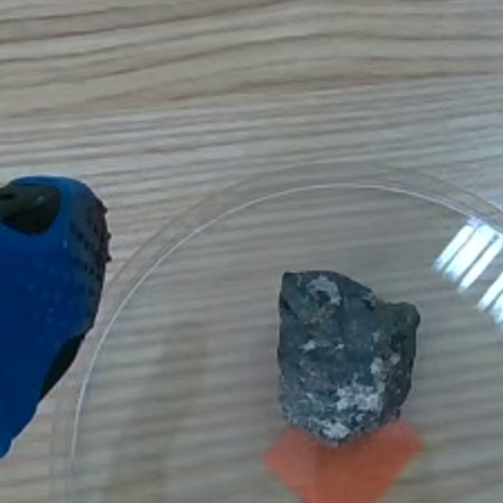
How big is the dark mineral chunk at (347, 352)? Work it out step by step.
Actual span ≈ 2.6 cm
Edges: (344, 442), (350, 281)
Span in the image = √((350 − 344)² + (442 − 281)²) = 161 px
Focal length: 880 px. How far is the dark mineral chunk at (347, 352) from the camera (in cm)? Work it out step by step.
Depth = focal length × actual span ÷ span in the image = 880 × 2.6 ÷ 161 = 14.2 cm
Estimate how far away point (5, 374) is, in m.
0.092
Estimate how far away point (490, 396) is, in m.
0.152
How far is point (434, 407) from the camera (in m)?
0.151
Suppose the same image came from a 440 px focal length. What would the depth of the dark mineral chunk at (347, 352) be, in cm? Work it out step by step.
Depth = focal length × actual span ÷ span in the image = 440 × 2.6 ÷ 161 = 7.1 cm
